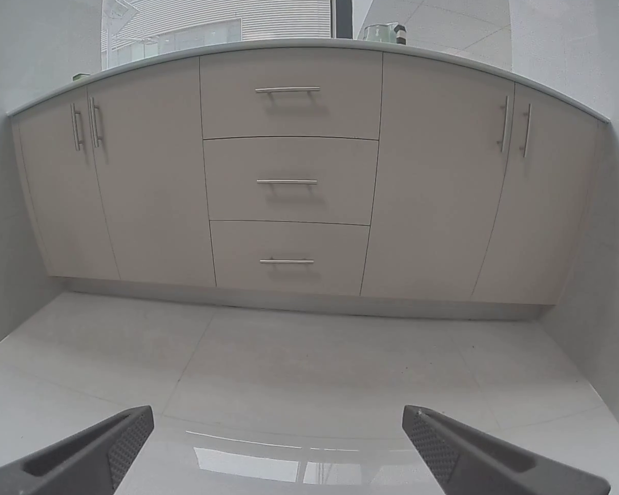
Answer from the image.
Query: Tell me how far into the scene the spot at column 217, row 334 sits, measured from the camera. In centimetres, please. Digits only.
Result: 75.4
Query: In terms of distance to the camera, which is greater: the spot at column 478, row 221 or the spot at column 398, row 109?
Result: spot at column 478, row 221
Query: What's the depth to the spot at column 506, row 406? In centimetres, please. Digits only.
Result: 54.1
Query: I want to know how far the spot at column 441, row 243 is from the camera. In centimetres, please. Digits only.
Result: 73.7
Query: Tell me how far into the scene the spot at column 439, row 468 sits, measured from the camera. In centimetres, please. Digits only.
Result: 6.3
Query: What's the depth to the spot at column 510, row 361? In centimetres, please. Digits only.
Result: 70.0
